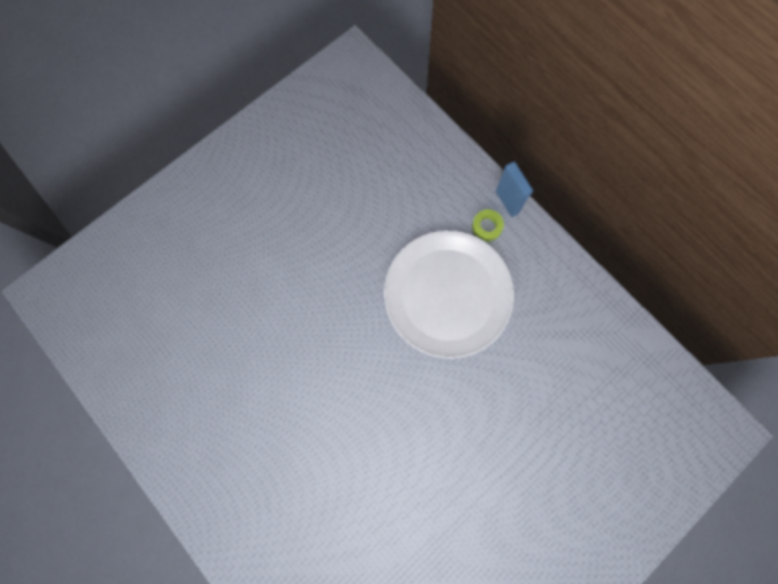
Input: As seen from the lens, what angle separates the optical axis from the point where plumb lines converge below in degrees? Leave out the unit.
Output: 11
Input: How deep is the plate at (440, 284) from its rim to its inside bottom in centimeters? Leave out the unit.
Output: 1.5
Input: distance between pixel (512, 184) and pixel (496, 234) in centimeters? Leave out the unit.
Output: 11.1
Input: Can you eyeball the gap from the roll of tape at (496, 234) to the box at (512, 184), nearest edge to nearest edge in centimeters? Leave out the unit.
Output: 2.2
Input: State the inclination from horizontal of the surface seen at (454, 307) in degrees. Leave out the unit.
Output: 0
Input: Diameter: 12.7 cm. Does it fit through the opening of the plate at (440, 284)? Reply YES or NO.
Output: YES
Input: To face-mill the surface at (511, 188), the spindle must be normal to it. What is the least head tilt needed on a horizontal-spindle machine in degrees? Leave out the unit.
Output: 1
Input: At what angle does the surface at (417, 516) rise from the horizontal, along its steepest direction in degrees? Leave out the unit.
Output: 0
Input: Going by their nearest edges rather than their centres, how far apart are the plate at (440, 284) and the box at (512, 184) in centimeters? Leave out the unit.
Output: 8.0
